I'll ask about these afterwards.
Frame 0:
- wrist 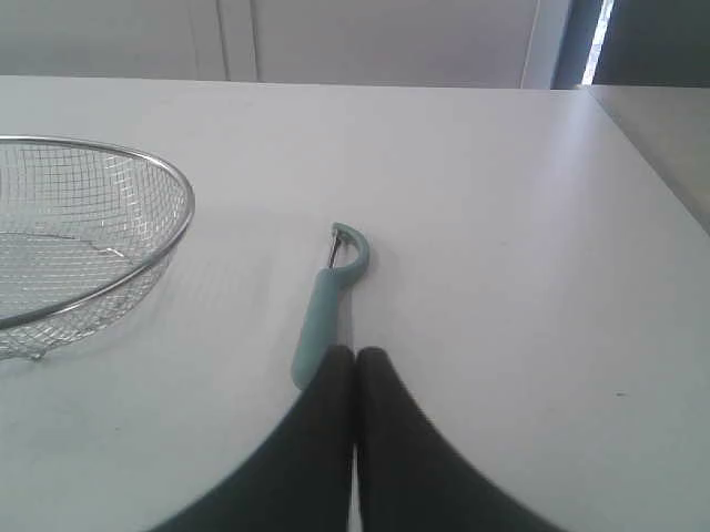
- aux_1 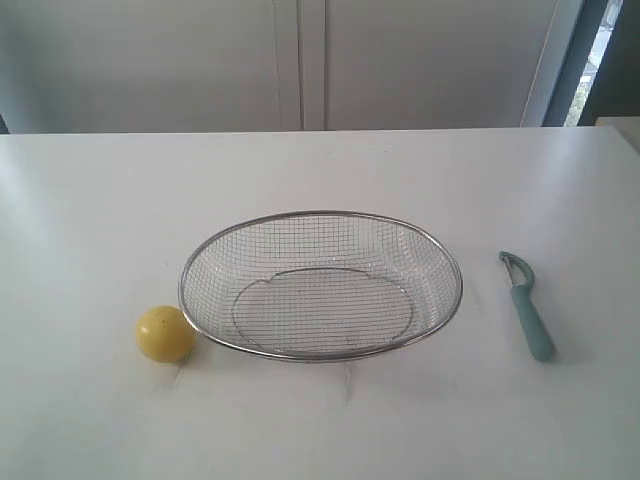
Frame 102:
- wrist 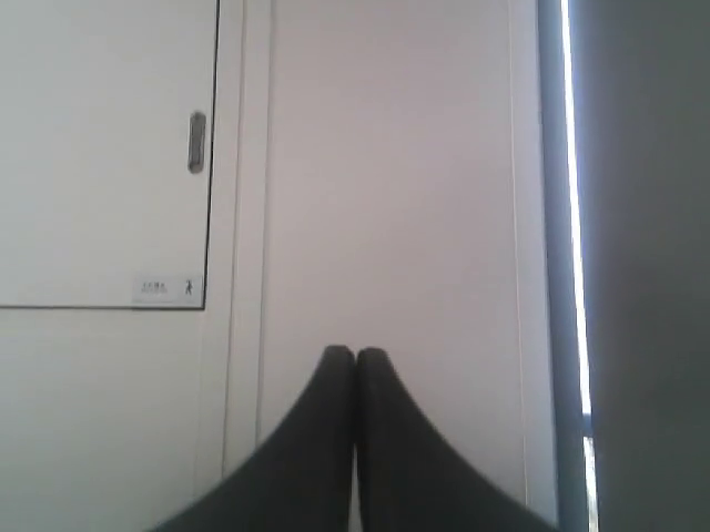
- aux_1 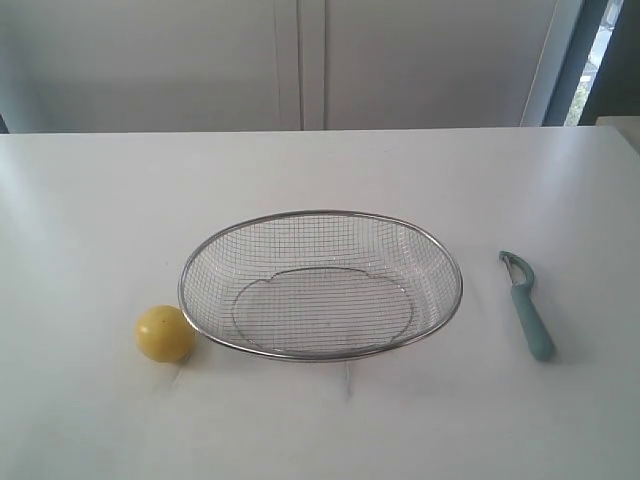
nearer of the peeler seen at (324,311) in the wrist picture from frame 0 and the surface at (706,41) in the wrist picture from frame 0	The peeler seen at (324,311) in the wrist picture from frame 0.
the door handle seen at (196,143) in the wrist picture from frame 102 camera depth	100 cm.
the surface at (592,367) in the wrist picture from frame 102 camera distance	99 cm.
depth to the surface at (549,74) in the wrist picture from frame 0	97 cm.
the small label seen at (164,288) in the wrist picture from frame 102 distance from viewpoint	98 cm.
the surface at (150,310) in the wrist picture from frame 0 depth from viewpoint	36 cm.
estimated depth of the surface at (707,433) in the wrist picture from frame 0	28 cm.
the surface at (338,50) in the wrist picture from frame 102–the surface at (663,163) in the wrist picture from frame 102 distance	61 cm.
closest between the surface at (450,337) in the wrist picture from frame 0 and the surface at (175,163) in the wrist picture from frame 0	The surface at (450,337) in the wrist picture from frame 0.
